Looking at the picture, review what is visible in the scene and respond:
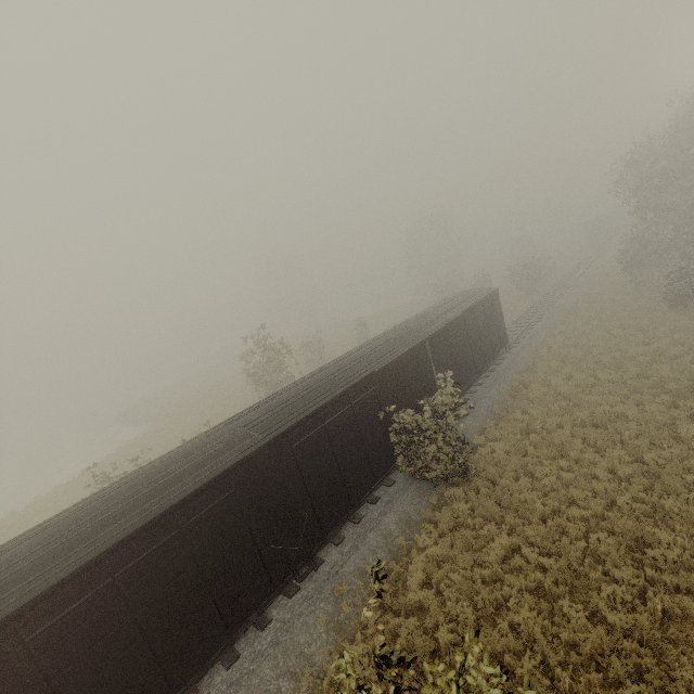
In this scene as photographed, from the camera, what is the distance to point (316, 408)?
1045 centimetres

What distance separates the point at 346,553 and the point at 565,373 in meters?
15.6

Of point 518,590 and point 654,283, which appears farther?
point 654,283

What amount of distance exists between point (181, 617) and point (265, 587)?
2.08m

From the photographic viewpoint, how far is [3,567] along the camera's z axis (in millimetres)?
6496

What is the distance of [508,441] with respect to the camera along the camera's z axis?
49.4 ft

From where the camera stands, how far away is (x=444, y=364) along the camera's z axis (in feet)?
52.8

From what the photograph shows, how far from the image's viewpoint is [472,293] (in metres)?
21.0

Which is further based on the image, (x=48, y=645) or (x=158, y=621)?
(x=158, y=621)

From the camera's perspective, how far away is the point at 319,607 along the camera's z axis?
967 cm

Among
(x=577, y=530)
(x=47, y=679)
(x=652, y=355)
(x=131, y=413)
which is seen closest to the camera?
(x=47, y=679)

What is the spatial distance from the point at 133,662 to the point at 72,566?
7.78 feet

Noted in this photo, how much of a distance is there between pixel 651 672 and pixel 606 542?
2.98 meters

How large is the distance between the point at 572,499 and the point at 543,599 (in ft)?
11.2

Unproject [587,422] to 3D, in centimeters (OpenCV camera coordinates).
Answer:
(1012, 318, 1462)

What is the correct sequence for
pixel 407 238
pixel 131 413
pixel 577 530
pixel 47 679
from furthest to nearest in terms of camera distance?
pixel 407 238 → pixel 131 413 → pixel 577 530 → pixel 47 679

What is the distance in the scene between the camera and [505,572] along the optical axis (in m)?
9.55

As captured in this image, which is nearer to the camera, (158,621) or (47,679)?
(47,679)

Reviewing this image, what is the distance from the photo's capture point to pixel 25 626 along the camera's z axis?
5.74m

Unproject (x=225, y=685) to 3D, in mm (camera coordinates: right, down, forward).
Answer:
(-2911, 8087, 8281)

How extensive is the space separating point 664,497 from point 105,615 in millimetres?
14349

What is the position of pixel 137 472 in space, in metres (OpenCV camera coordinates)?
(-5.73, 3.42, 9.47)

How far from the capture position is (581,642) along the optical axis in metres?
7.38
